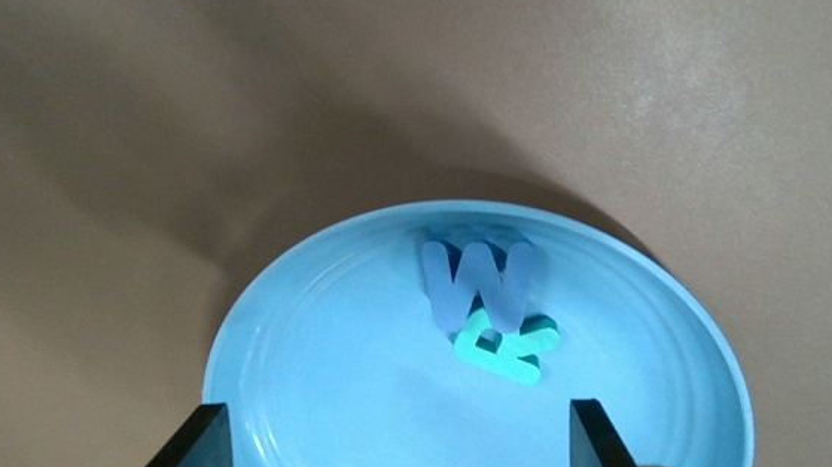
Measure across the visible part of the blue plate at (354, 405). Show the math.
Real span: about 18.4 cm
Edges: (206, 377), (741, 377)
Span in pixels = 741 - 206 = 535 px
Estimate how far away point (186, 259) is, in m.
0.219
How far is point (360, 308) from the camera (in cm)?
21.5
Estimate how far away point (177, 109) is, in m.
0.200
